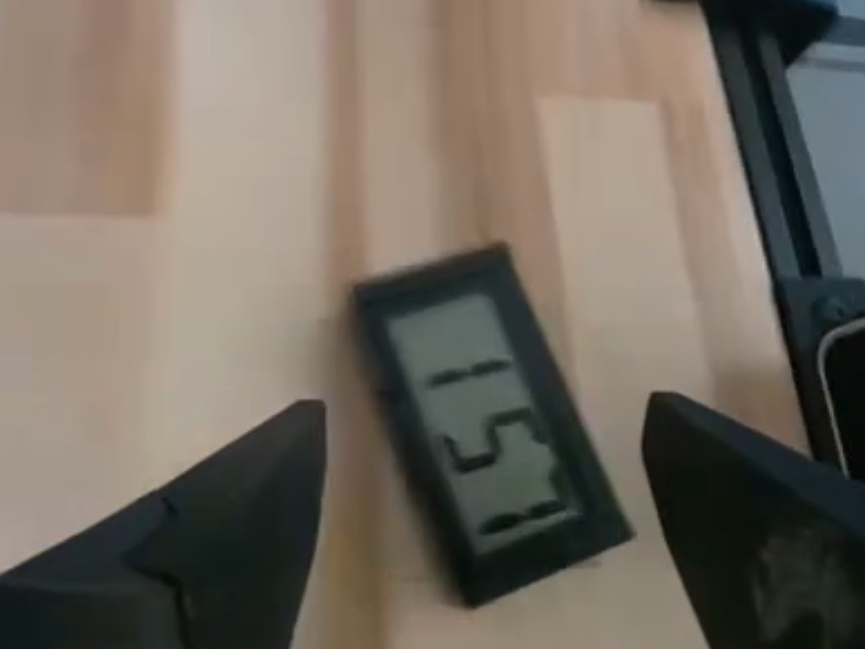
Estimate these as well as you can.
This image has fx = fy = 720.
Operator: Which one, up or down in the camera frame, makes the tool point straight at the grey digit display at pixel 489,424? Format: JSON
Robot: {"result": "down"}
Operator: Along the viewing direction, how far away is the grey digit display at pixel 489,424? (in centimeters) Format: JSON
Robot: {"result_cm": 13.8}
